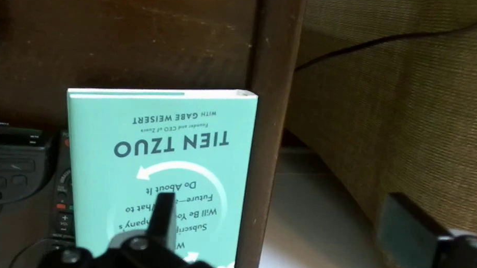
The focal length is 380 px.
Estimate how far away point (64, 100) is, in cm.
33.3
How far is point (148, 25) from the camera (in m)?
0.321
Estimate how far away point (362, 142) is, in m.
0.649
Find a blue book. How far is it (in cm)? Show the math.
Position in the image: (161, 141)
Edge pixels: (71, 160), (245, 184)
Size in the image = sqrt((245 - 71)**2 + (184 - 160)**2) = 176 px
Physical size ~ 16.0 cm
Depth = focal length * physical size / size in the image = 380 * 16.0 / 176 = 34.5 cm
